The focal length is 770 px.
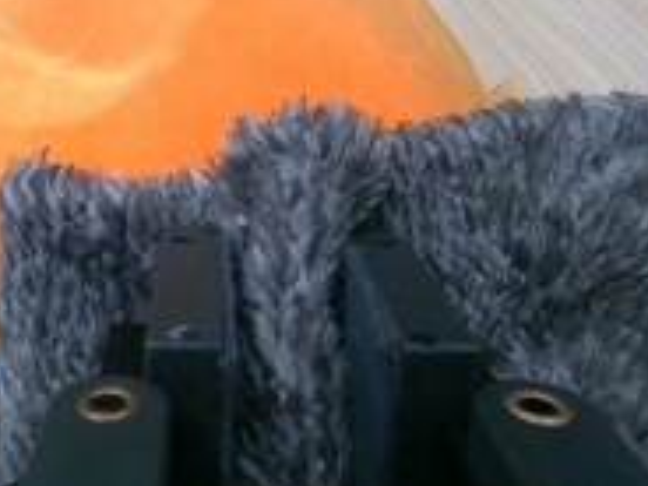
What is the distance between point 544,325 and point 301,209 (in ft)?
0.119

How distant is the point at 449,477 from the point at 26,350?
5.0 cm

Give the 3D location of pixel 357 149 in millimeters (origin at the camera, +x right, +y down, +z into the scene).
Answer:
(4, -11, 95)

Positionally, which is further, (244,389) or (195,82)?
(195,82)

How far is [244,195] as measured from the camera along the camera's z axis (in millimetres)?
94

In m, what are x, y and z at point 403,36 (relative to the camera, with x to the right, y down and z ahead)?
(0.014, -0.037, 0.142)

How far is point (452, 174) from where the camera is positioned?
0.323ft

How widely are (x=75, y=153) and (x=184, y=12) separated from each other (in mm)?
32

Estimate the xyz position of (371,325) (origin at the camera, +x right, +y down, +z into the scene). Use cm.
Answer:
(0.5, 0.9, 8.2)

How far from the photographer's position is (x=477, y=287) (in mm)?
101

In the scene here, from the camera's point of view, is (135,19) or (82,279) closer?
(82,279)

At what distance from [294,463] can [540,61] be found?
22.9 centimetres

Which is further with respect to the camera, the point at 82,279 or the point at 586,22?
the point at 586,22

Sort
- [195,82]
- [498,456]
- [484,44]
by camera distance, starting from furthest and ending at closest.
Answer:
[484,44] → [195,82] → [498,456]

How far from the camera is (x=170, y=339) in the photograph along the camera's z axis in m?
0.072

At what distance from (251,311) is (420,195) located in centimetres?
2.6

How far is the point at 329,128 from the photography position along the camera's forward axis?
3.71 inches

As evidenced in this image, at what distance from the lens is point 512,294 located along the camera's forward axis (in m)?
0.102

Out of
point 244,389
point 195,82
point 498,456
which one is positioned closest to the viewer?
point 498,456

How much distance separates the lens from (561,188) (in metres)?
0.098

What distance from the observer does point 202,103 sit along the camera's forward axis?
0.422 ft

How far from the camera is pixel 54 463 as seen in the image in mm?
58

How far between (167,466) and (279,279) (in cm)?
3.3
